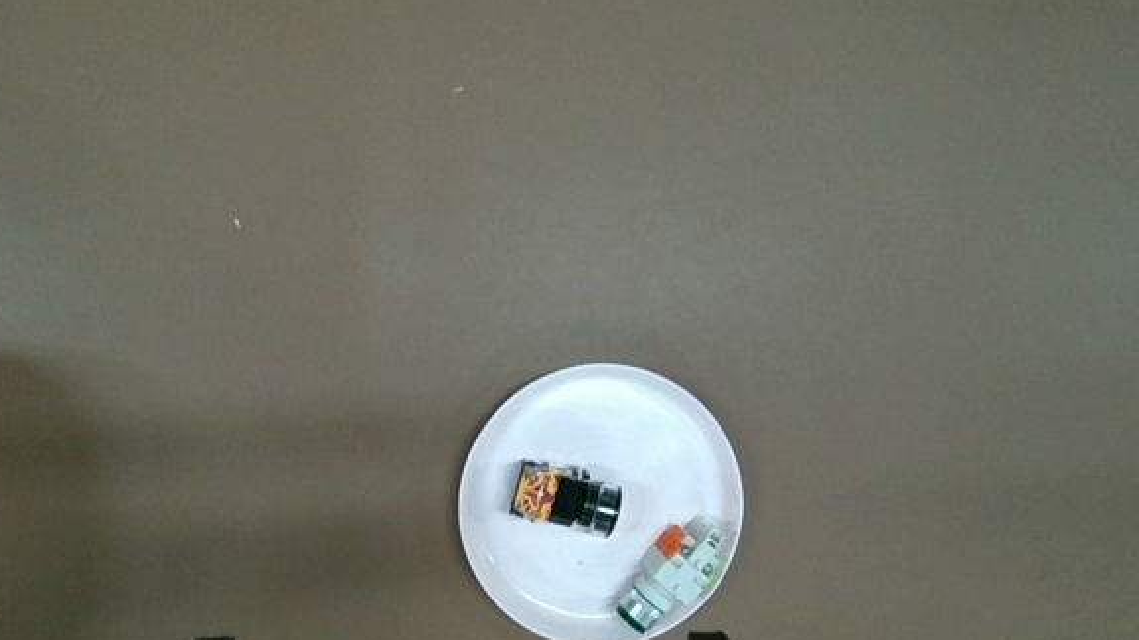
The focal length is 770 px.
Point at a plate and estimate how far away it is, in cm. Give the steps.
Position in the image: (618, 421)
Edges: (458, 505), (743, 505)
Size in the image = 743 - 458 = 285 px
Physical size ≈ 18.5 cm
Depth = focal length · physical size / size in the image = 770 · 18.5 / 285 = 50.0 cm
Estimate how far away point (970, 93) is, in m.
0.508
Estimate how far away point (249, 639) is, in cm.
50.1
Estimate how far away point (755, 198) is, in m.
0.505
